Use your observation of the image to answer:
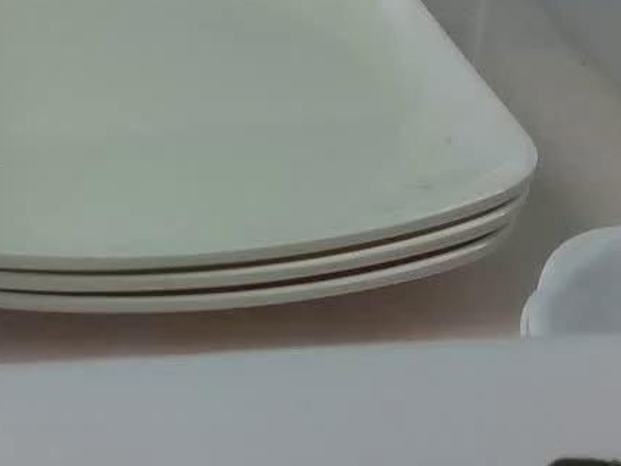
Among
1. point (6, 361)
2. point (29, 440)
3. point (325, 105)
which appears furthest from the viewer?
point (325, 105)

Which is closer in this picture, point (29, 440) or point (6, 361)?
point (29, 440)

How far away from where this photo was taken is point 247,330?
1.187ft

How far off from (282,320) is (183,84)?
5.09 inches

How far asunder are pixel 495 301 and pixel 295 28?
0.16 metres

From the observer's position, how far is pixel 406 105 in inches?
17.47

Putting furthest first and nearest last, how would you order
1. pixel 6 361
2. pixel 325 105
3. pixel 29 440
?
pixel 325 105
pixel 6 361
pixel 29 440

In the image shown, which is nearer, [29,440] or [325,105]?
[29,440]

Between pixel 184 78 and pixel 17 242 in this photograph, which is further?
pixel 184 78

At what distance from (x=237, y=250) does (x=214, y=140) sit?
94 mm

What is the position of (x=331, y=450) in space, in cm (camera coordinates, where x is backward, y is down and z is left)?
(-13.6, 2.3, -0.2)

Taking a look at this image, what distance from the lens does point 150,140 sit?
0.43 m

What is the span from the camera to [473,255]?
0.37m

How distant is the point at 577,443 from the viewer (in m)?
0.14

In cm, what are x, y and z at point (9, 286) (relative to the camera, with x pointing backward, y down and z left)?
(-33.9, 1.4, 8.0)

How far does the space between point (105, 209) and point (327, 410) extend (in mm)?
258

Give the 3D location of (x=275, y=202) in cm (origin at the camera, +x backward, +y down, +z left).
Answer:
(-39.9, -1.0, 1.1)

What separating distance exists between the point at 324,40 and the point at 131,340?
18.2 centimetres

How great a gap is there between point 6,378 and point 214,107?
315 mm

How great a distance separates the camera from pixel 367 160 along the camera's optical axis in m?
0.42

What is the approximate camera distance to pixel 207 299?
1.136 feet

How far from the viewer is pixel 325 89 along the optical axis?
18.28 inches

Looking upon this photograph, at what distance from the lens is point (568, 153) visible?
470 millimetres
